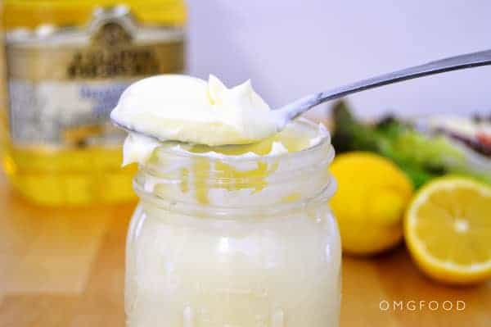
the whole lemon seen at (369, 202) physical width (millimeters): 51
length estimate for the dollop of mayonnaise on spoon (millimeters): 58
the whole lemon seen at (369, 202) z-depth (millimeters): 531
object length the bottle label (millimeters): 111
